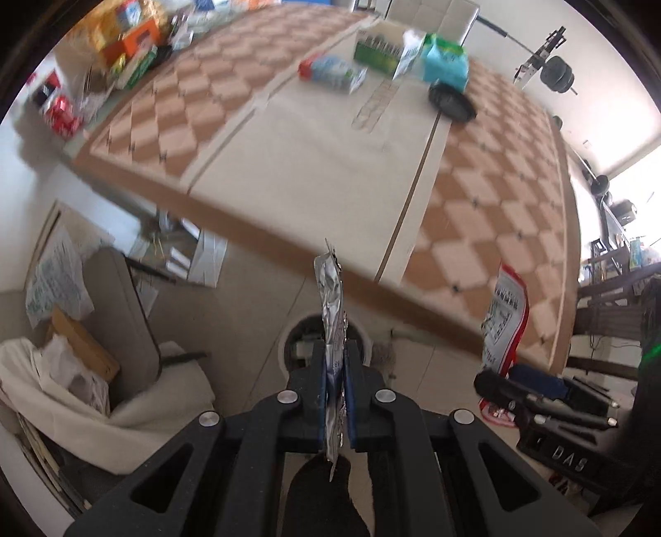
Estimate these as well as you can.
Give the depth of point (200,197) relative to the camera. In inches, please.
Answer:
10.4 inches, roughly.
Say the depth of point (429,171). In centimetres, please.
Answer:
Maybe 30.2 centimetres.
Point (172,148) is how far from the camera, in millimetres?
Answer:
Depth: 273 millimetres.
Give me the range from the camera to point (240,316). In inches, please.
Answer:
The depth is 36.6 inches.
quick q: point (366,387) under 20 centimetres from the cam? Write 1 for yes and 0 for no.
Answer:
1
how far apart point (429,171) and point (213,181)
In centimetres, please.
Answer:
It comes to 27.7 centimetres.
